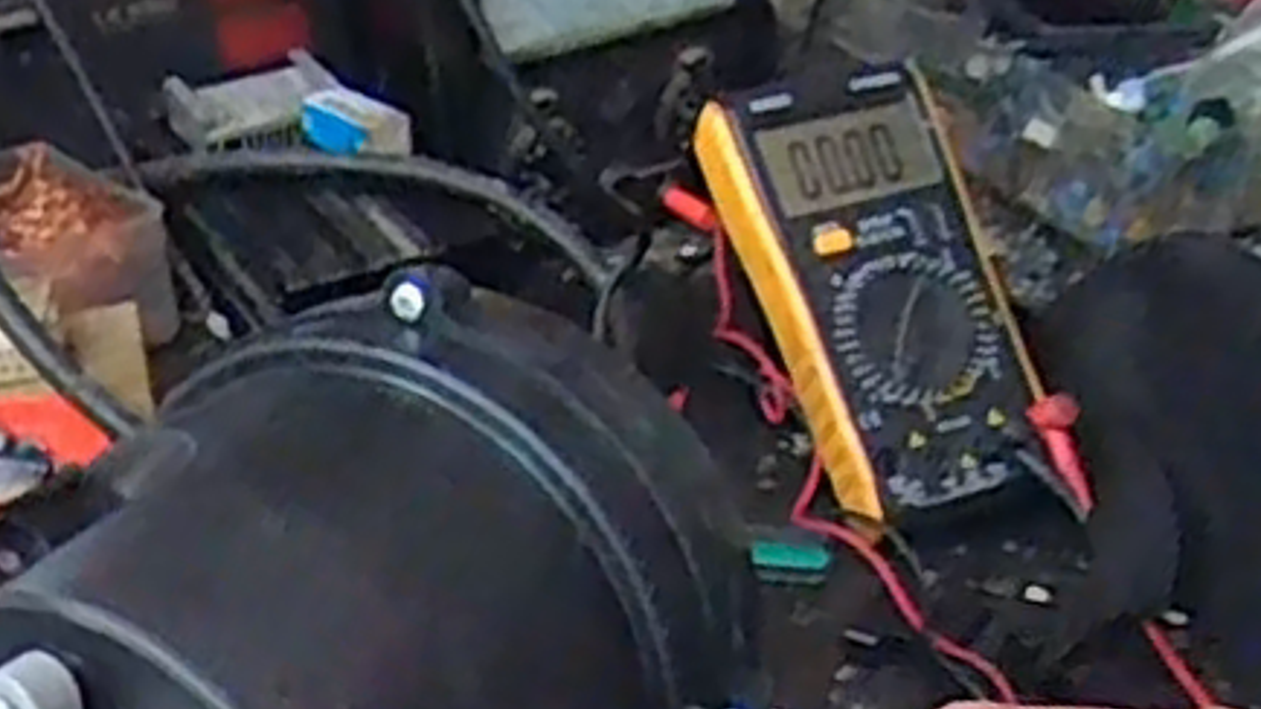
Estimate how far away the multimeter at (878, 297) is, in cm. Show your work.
Endpoints: (793, 79), (960, 506)
True span ≈ 16.1 cm
Span in pixels = sqrt((960 - 793)^2 + (506 - 79)^2) = 458 px
Focal length ≈ 1660 px
Distance from the camera = focal length * true span / span in pixels = 1660 * 16.1 / 458 = 58.4 cm
